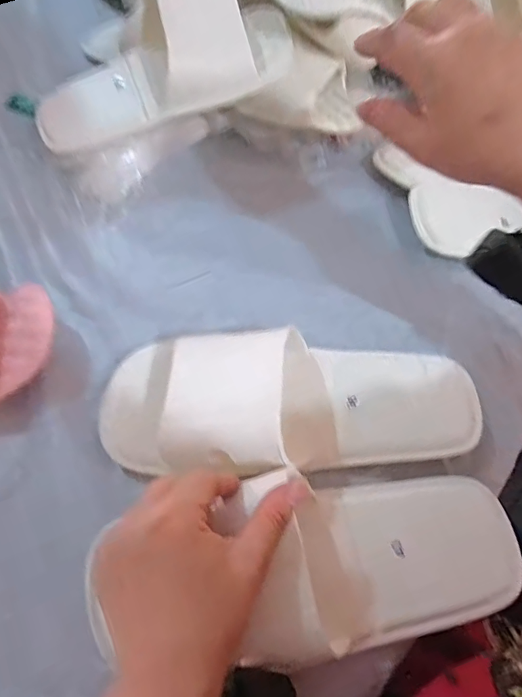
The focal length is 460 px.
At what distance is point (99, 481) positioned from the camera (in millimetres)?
333

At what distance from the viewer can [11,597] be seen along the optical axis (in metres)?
0.30

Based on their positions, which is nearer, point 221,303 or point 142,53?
point 221,303

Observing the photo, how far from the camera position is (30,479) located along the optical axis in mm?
328

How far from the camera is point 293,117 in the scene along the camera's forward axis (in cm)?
46.6

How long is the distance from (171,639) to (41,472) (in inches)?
7.05

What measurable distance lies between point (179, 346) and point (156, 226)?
0.16 m

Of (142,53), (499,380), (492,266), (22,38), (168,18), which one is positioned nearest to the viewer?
(492,266)

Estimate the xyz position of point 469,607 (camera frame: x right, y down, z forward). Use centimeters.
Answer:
(13.5, 16.8, 28.5)

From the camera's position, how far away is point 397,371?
0.36 meters

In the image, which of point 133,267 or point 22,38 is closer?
point 133,267

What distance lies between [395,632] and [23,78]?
656 millimetres

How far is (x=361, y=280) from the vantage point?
1.500 ft

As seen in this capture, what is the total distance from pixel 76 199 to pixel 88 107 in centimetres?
8.4

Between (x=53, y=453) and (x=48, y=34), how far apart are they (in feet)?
1.71

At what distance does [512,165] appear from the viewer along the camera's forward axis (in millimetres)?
259

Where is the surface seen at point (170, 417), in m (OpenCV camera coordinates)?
(-0.061, 0.047, 0.313)

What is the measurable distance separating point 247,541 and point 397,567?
12.0 cm

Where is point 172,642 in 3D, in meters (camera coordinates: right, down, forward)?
(-0.040, 0.135, 0.203)

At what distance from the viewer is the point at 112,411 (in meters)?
0.34

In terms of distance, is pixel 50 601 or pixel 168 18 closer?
pixel 50 601

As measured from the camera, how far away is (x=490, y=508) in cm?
31.2

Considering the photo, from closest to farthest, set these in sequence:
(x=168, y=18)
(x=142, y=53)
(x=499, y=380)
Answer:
(x=499, y=380), (x=168, y=18), (x=142, y=53)
